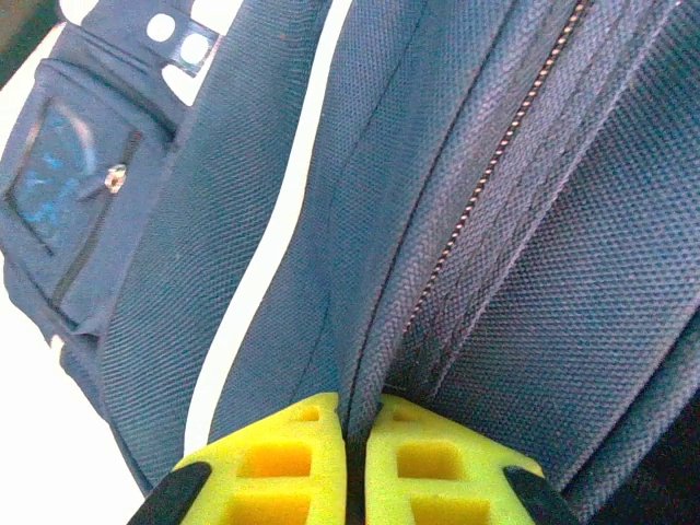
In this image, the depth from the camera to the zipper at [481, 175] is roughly 7.1 cm.
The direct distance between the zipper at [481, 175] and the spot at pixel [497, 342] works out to 3.1 cm.
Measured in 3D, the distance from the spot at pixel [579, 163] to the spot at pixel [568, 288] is 2.1 cm.
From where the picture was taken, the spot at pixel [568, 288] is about 7.4 cm away.
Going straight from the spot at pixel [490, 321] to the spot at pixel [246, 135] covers 10.3 cm.
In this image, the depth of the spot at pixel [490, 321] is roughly 7.8 cm.
